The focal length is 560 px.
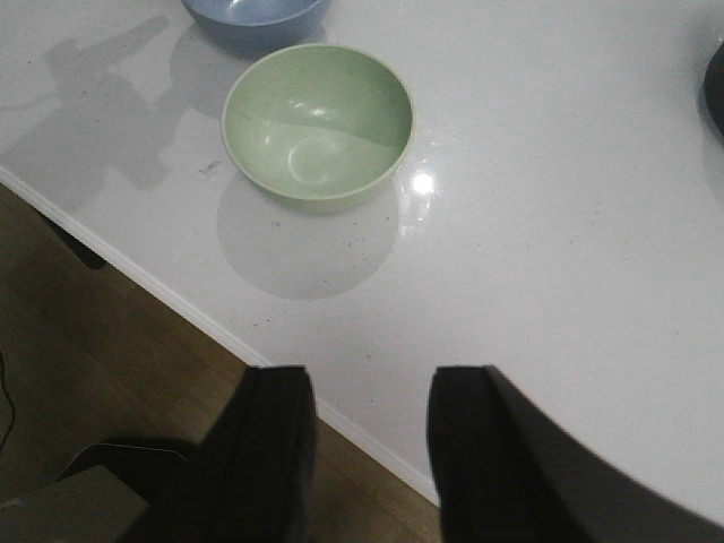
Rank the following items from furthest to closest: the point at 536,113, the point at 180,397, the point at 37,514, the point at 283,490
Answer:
the point at 180,397, the point at 37,514, the point at 536,113, the point at 283,490

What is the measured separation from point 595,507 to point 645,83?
19.45 inches

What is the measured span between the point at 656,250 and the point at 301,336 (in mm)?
266

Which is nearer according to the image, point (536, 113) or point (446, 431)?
point (446, 431)

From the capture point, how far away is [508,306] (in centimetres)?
39.1

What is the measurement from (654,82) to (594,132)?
0.265ft

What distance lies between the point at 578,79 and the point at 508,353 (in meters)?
0.25

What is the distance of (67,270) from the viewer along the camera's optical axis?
4.047 feet

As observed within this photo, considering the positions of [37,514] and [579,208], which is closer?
[579,208]

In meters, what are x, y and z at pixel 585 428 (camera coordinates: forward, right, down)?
(0.358, 0.145, 0.108)

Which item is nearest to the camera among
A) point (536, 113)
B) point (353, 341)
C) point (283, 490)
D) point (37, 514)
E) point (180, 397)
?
point (283, 490)

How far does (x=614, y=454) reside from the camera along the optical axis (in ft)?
1.15

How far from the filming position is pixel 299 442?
9.1 centimetres

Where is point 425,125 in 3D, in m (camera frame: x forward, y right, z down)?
(0.453, 0.055, -0.108)

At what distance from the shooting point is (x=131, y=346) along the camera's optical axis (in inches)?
45.87

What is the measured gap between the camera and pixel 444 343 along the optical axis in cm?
37.9

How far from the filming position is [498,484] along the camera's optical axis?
0.08m

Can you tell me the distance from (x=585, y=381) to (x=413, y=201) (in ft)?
0.57

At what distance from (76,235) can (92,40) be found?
0.19 meters

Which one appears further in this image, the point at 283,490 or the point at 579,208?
the point at 579,208

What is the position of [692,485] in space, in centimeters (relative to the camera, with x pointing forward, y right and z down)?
(34.5, 20.5, 14.0)

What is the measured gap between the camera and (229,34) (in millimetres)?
430

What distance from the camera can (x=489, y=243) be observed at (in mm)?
411
